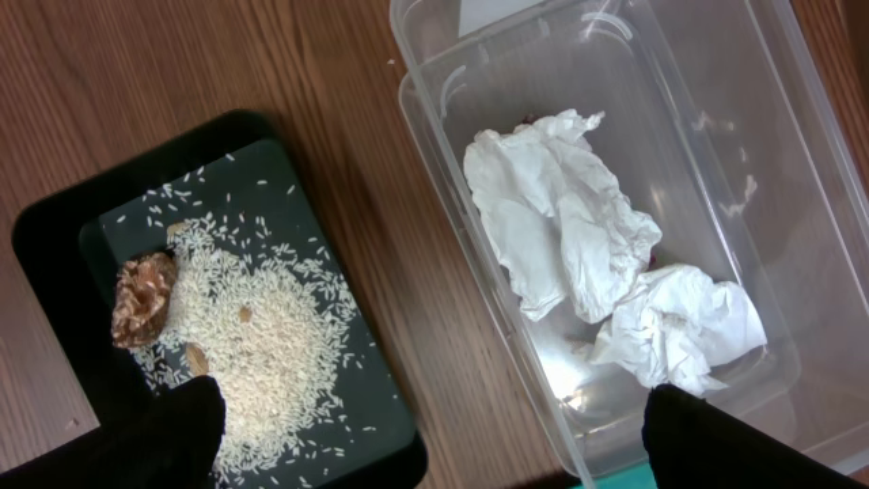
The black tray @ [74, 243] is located 33.9 centimeters from the end effector's fingertips.
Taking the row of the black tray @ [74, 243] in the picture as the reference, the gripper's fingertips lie below it.
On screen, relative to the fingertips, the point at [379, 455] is lower.
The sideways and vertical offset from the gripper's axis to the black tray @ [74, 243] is 25.9 centimeters left and 6.3 centimeters down.
